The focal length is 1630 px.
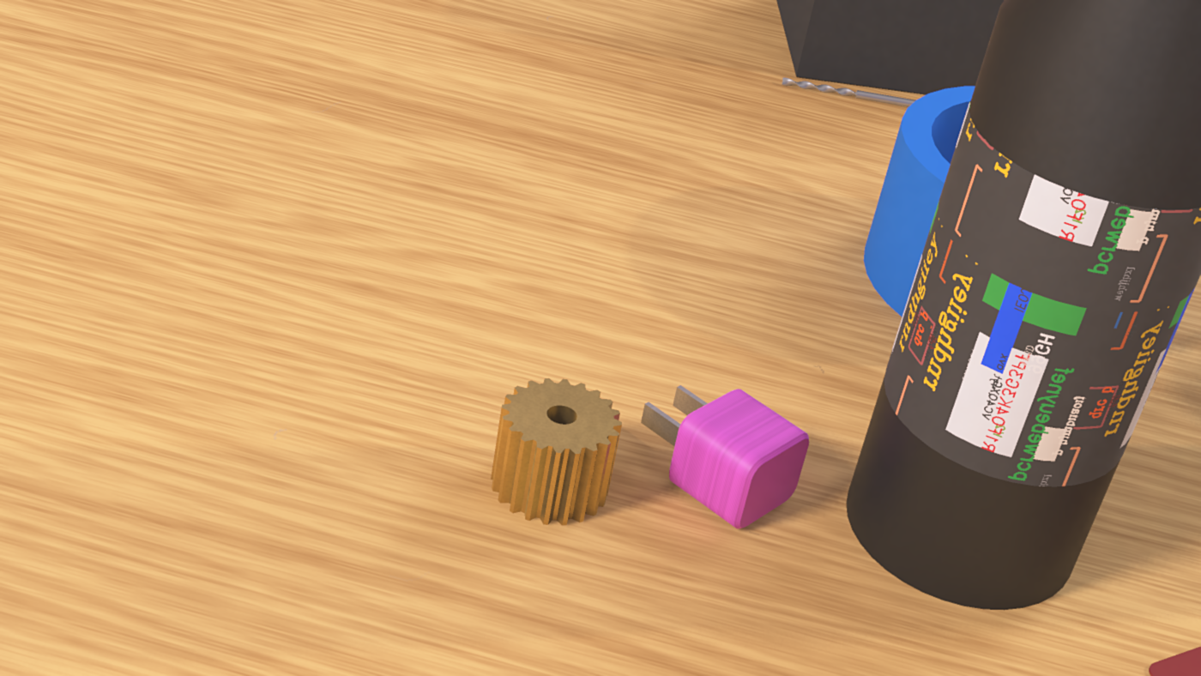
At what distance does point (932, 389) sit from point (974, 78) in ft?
0.957

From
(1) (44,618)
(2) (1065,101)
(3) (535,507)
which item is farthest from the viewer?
(3) (535,507)

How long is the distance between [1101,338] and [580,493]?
0.420 ft

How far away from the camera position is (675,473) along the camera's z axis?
0.416 metres

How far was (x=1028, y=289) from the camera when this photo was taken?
13.86 inches

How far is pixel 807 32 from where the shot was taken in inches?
24.66

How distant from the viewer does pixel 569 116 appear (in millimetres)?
582

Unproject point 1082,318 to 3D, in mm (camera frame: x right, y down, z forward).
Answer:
(104, -4, 352)

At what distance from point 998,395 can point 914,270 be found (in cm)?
13.4

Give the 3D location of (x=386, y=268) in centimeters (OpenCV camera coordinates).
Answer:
(-6.3, -2.1, 48.4)

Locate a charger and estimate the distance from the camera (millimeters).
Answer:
(731, 453), 402 millimeters

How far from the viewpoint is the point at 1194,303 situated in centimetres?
54.1

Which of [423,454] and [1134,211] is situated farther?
[423,454]

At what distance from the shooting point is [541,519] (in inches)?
15.83

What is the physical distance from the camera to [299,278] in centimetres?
47.3

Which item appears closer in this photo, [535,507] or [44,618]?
[44,618]

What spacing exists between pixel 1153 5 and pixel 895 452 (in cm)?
12.5

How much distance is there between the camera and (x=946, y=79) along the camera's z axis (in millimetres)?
639
